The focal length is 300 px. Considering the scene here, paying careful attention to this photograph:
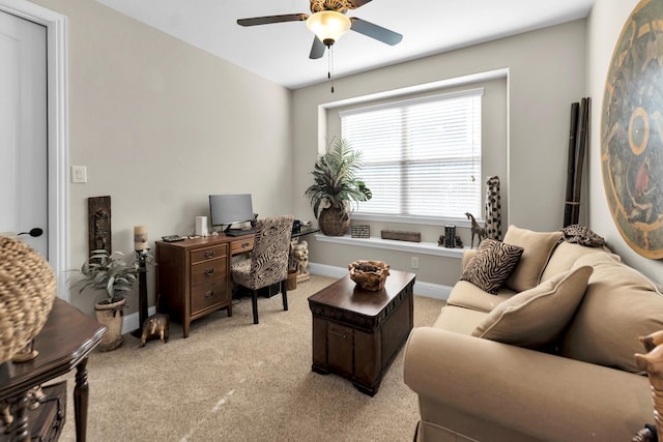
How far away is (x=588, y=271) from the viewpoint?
1059 millimetres

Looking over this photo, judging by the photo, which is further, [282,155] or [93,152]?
[282,155]

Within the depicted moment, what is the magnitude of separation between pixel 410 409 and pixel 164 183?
9.14 ft

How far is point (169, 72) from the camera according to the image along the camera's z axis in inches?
113

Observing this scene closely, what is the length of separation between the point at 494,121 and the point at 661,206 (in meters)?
2.34

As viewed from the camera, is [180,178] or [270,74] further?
[270,74]

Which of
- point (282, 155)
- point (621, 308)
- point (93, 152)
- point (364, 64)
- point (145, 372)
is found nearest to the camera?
point (621, 308)

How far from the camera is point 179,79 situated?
2949mm

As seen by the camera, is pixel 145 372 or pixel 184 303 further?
pixel 184 303

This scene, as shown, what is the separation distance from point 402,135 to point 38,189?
143 inches

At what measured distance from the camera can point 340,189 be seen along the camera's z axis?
3936mm

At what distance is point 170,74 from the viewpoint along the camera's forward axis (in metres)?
2.88

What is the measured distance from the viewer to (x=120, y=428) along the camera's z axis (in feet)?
5.01

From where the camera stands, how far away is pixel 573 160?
264cm

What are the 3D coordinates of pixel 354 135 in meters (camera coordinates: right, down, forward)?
(0.34, -1.24, 4.27)

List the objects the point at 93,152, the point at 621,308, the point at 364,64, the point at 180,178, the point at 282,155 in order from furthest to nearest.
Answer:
the point at 282,155
the point at 364,64
the point at 180,178
the point at 93,152
the point at 621,308

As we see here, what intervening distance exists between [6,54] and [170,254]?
5.67 feet

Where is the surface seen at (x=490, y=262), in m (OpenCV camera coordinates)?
(1.15, 0.30, 2.14)

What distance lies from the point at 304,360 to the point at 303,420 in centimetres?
57

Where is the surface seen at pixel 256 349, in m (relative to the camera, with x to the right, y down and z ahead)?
(-0.58, 0.99, 2.29)

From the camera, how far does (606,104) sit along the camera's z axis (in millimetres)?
1913

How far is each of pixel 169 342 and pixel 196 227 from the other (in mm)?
1149

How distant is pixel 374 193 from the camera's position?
4.17 meters
